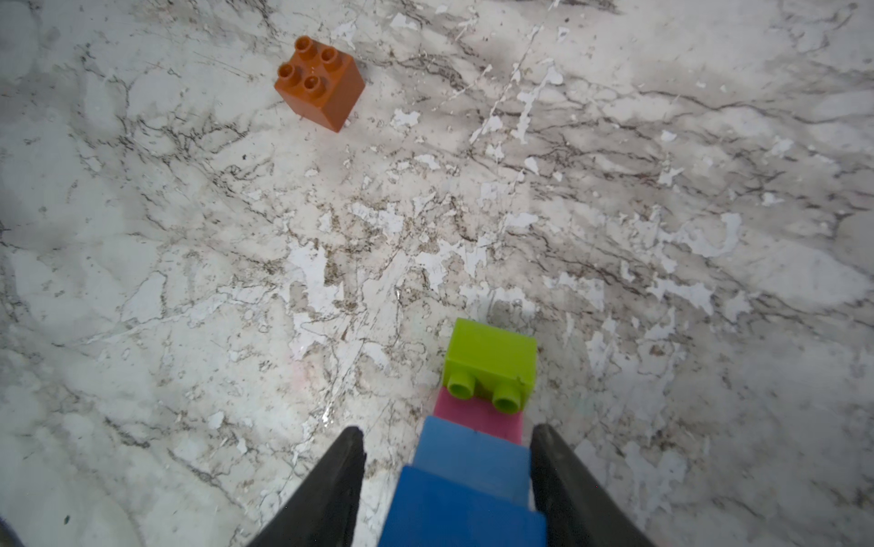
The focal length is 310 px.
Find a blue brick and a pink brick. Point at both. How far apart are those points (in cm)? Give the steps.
Blue brick: at (459, 454), depth ≈ 8.5 cm
Pink brick: at (475, 413), depth ≈ 10.8 cm
Difference across the image ≈ 0.7 cm
Depth difference = 10.8 - 8.5 = 2.3 cm
Straight-line distance = √(difference across the image² + depth difference²) = √(0.7² + 2.3²) = 2.4 cm
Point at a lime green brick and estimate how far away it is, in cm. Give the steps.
Pixel: (490, 367)
Edges: (446, 355), (534, 379)
Apparent size = √((534 - 446)² + (379 - 355)²) = 91 px
Real size ≈ 3.1 cm
Distance from the camera = focal length × real size / apparent size = 310 × 3.1 / 91 = 10.6 cm
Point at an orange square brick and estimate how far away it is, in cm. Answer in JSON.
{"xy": [320, 84], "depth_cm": 15.1}
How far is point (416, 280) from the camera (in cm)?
15.1
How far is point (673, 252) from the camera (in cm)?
13.9
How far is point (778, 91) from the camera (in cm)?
14.7
